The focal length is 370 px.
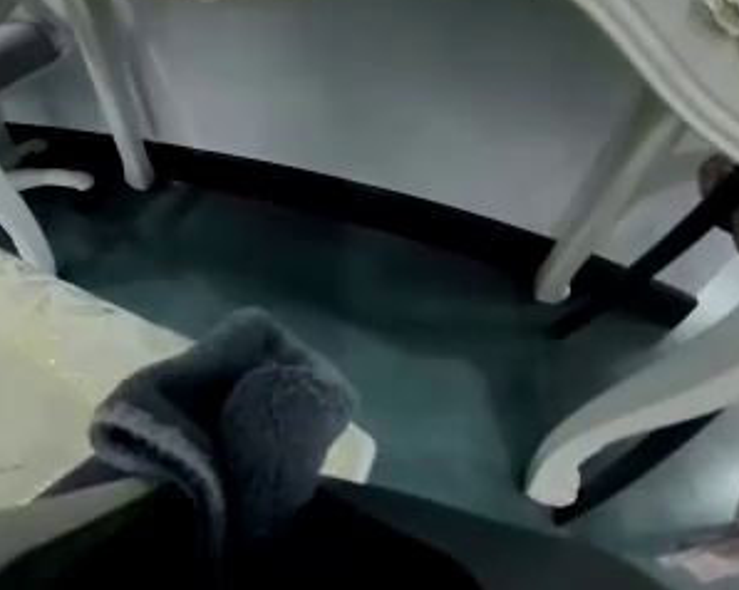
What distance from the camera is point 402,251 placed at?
0.811 metres

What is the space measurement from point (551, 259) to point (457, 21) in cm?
43.9

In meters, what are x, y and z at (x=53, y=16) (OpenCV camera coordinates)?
(-0.540, -0.541, 0.429)

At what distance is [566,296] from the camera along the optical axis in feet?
2.572

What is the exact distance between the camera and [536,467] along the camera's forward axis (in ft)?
1.704

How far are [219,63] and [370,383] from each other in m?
0.644

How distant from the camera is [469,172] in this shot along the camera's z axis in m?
0.705

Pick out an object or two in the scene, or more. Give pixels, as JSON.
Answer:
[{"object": "cloth", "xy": [229, 407]}]

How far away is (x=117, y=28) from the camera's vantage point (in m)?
0.511

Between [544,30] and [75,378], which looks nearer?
[75,378]

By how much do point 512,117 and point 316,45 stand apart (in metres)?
0.344

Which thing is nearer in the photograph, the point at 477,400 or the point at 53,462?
the point at 53,462

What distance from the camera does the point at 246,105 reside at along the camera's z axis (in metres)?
0.664

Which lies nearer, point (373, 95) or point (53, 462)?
point (53, 462)

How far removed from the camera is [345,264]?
2.511 feet

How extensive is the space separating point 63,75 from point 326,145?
26.01 inches

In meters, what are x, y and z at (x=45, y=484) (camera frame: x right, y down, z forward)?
(-0.109, 0.071, 0.092)

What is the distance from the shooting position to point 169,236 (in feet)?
2.388
